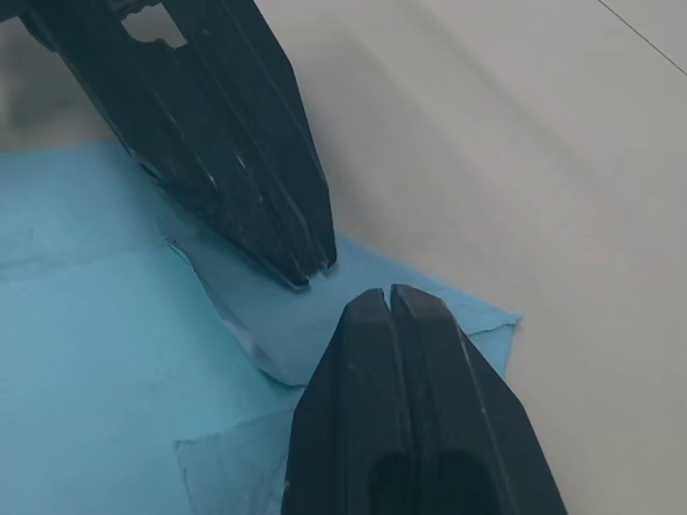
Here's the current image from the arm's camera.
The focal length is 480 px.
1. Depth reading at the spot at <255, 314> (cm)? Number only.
9.7
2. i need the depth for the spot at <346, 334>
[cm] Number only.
7.2
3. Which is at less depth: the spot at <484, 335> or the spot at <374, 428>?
spot at <374, 428>
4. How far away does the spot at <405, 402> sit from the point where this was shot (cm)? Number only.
6.4
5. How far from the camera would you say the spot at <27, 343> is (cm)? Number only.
9.1
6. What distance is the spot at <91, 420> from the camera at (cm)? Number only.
8.6
